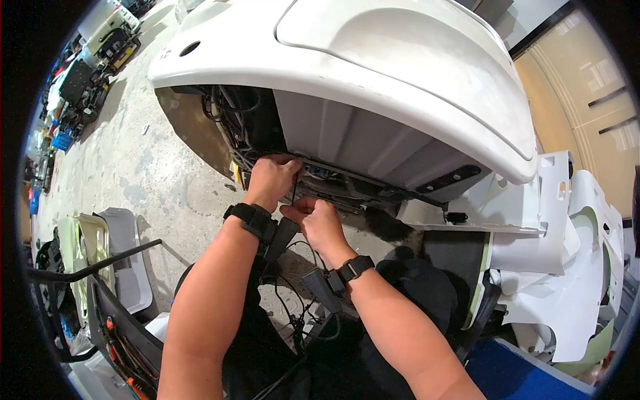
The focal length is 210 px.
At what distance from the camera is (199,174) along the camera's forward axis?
685 millimetres

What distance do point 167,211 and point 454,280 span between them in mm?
1133

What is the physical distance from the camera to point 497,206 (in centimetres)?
47.9

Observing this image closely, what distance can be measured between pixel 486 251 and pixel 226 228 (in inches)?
27.19

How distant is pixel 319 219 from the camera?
1.001 feet

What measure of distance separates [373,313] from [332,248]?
10.8 cm

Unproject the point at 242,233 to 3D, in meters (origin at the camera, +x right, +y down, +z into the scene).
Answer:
(-0.113, 0.028, 0.234)

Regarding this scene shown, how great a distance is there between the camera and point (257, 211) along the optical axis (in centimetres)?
25.2

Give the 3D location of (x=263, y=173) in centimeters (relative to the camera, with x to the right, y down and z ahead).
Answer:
(-10.1, -5.3, 27.5)

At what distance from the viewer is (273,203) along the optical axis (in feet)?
0.916

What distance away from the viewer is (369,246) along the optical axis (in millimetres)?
763

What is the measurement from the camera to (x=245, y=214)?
241mm

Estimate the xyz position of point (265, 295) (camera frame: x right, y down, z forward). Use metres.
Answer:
(-0.264, 0.323, 0.705)

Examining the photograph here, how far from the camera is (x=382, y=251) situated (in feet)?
2.529

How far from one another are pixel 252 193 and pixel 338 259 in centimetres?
14.8

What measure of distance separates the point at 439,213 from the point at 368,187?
324 mm

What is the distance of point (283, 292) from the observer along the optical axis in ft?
2.302
